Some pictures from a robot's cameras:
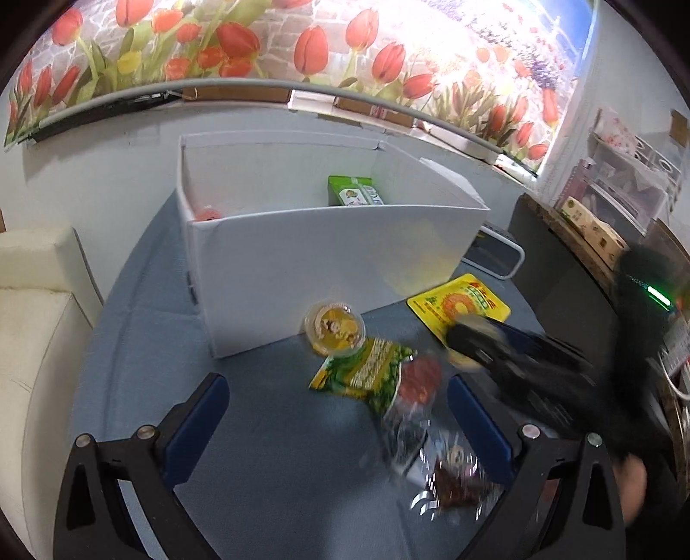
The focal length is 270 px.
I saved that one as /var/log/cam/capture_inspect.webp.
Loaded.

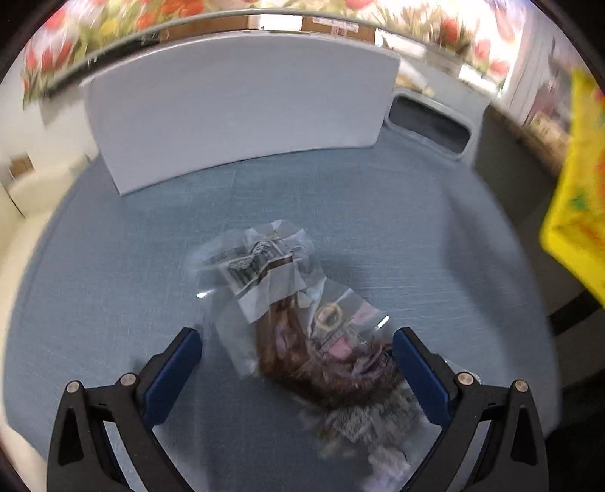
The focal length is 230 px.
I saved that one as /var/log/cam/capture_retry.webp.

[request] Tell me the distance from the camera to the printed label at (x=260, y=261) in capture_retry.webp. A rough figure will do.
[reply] Approx. 13 centimeters
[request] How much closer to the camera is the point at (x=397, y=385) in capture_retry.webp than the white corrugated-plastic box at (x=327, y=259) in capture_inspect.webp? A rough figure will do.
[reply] 7 centimeters
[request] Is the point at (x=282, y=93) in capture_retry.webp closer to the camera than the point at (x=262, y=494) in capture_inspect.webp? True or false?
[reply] False
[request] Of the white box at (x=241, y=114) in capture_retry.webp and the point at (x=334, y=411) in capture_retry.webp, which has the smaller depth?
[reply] The point at (x=334, y=411) in capture_retry.webp
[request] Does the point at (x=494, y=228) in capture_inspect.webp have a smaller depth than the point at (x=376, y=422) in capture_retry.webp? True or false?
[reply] False
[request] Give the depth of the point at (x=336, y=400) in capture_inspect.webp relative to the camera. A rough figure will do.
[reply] Approx. 19 centimeters
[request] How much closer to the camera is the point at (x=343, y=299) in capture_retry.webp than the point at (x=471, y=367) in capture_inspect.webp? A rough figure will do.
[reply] 11 centimeters
